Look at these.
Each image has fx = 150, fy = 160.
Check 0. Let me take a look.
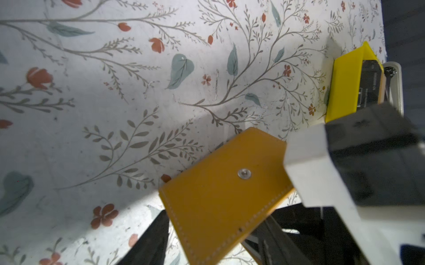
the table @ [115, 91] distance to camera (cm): 11.0
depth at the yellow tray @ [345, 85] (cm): 23.1
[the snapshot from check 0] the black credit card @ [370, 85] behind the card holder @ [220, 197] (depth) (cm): 13.2
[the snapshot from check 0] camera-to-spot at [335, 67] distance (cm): 25.5
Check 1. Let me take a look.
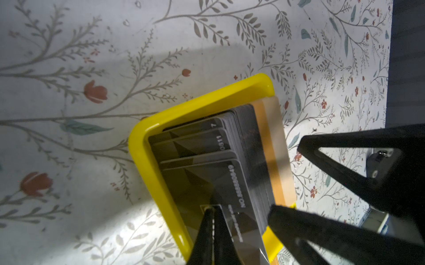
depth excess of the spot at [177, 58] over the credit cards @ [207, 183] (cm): 2.0
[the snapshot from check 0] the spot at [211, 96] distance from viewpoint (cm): 14.8
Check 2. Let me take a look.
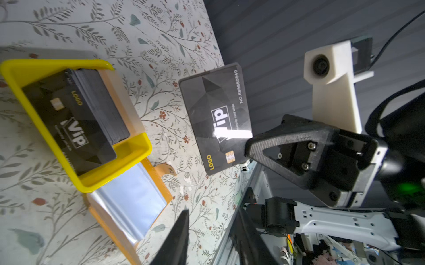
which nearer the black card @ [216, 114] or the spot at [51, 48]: black card @ [216, 114]
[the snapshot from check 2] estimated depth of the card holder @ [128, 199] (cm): 21.3
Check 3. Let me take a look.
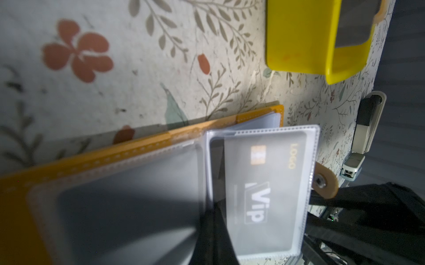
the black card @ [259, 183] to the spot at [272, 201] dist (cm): 1.6
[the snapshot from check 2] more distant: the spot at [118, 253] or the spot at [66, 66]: spot at [118, 253]
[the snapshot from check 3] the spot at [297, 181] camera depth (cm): 9.2
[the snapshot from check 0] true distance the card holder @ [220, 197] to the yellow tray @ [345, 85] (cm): 26.4
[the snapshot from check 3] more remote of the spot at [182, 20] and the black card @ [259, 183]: black card @ [259, 183]
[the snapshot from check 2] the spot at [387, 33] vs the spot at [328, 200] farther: spot at [387, 33]
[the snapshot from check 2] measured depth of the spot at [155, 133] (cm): 28.2
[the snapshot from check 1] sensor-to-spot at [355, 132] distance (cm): 11.6
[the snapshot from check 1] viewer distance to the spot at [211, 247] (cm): 6.6
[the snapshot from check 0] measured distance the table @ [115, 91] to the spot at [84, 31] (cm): 4.0
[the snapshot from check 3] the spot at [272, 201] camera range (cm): 9.5
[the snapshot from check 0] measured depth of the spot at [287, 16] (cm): 20.0
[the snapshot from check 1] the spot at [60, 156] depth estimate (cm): 8.1
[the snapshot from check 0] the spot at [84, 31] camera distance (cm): 10.1
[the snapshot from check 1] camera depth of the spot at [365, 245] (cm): 5.1
